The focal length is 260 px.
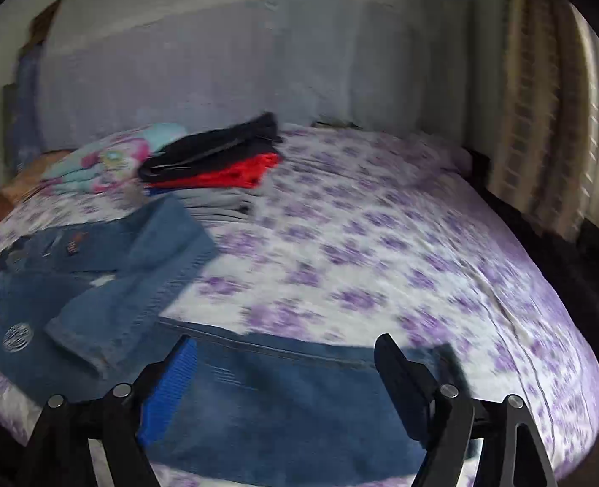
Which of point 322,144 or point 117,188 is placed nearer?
point 117,188

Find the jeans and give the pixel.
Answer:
(87, 293)

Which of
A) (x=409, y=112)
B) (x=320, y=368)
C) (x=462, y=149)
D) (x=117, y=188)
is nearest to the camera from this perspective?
(x=320, y=368)

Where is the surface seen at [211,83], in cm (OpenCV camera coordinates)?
(-30.5, -58.5, 77.1)

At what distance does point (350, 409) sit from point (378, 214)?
376mm

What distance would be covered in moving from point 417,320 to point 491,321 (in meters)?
0.113

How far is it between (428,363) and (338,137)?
70.6 cm

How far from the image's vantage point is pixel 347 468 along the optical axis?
0.401ft

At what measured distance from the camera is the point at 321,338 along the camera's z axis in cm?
22.4

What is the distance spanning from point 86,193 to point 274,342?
624 millimetres

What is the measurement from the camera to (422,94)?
71.6 centimetres

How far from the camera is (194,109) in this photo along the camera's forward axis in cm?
82.9

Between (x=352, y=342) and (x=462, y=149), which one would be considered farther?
(x=462, y=149)

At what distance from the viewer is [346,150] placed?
730mm

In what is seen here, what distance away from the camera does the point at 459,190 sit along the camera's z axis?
2.000ft

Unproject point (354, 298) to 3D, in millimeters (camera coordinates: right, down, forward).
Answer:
(61, 59, 274)

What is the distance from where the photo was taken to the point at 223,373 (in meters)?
0.182

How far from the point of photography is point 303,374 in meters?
0.188
